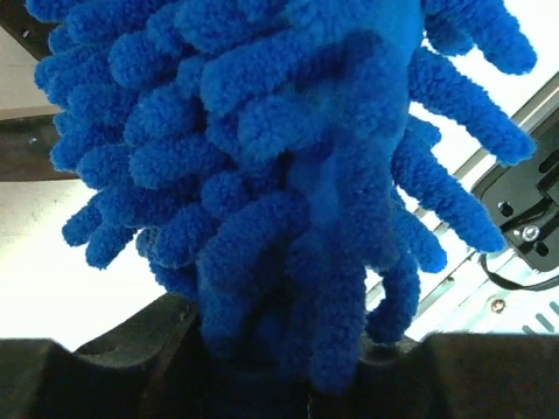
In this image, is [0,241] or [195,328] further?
[0,241]

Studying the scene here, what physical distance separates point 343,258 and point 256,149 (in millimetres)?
23

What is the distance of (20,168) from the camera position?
0.187 meters

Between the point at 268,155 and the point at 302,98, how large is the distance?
0.43 inches

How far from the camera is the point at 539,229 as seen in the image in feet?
0.879

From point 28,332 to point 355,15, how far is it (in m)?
0.271

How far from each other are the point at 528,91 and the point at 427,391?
25.9cm

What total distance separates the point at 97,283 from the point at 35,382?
0.245m

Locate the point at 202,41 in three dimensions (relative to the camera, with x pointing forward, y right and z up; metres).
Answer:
(0.071, -0.012, 0.026)

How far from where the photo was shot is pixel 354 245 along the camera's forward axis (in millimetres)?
74

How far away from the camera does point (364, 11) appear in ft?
0.226

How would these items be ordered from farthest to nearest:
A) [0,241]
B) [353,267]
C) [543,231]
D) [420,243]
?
[543,231]
[0,241]
[420,243]
[353,267]

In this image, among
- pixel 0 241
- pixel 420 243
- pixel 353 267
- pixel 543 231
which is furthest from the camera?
pixel 543 231

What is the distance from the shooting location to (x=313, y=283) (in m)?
0.078

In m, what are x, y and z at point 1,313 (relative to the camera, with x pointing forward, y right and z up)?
(0.258, -0.161, -0.060)

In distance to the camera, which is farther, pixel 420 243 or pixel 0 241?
pixel 0 241

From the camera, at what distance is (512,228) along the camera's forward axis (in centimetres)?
26.6

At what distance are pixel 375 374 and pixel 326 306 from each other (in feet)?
0.084

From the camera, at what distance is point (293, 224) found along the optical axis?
0.255 feet

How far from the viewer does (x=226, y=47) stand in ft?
0.239

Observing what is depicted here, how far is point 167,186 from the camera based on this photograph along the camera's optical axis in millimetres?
84

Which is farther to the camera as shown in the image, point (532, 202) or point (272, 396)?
point (532, 202)

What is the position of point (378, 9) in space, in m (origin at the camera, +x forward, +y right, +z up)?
(0.070, 0.015, 0.030)
